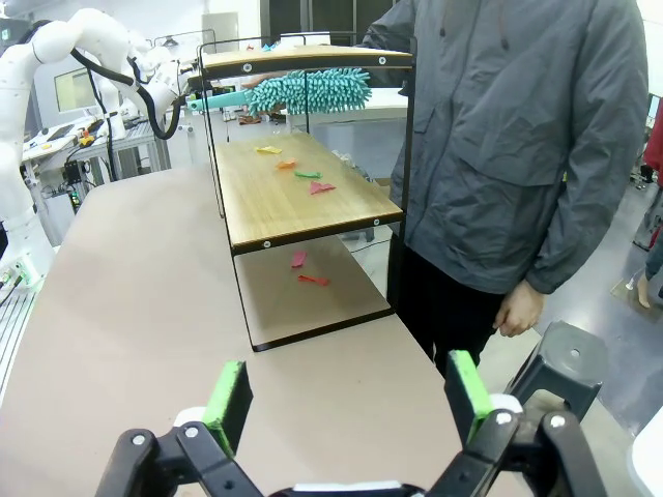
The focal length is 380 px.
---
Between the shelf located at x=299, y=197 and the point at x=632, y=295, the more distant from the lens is the point at x=632, y=295.
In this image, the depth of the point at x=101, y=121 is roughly 226.4 cm.
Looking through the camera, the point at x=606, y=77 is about 32.7 cm away.
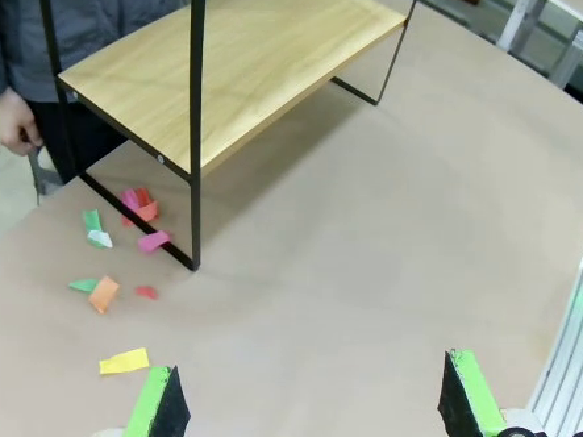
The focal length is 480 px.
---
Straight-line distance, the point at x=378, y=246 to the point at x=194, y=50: 35.9 cm.
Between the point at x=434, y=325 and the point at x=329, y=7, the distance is 41.8 cm.
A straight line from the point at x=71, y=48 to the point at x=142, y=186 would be 25.8 cm long.
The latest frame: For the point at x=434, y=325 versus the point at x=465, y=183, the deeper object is the point at x=465, y=183.
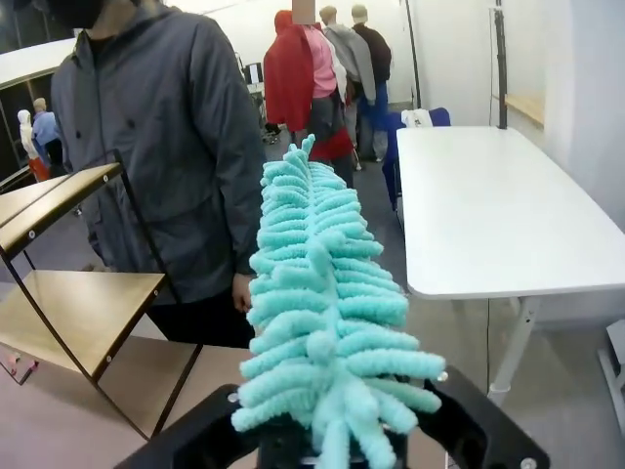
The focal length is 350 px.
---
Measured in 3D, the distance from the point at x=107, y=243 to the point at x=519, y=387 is 143.6 cm.
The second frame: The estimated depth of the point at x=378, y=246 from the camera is 57.2 cm.
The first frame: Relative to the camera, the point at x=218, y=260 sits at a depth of 64.3 cm.
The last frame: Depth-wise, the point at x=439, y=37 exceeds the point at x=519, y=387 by 164.6 cm.
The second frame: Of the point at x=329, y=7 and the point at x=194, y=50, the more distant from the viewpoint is the point at x=329, y=7.
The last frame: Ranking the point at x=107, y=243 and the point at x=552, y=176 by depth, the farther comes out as the point at x=552, y=176.
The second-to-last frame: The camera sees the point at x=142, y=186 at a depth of 57.2 cm.
